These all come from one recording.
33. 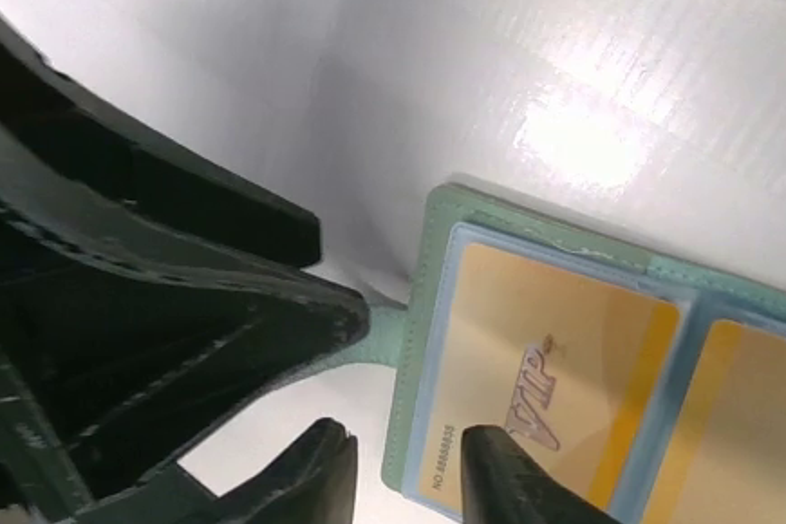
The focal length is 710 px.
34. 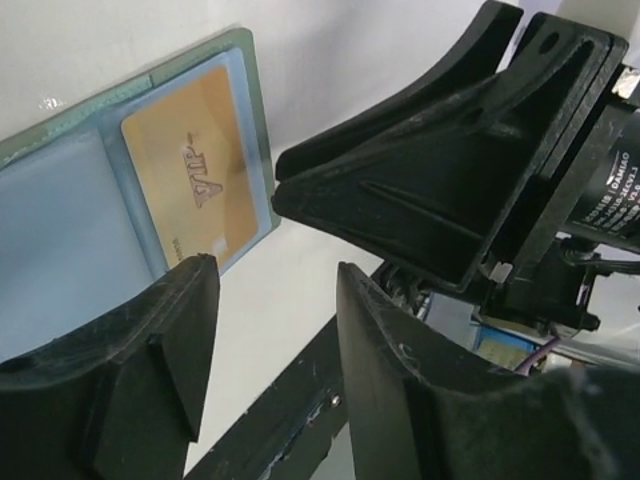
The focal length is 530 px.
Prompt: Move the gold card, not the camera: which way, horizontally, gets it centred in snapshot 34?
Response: right

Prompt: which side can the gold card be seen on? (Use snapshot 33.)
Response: right

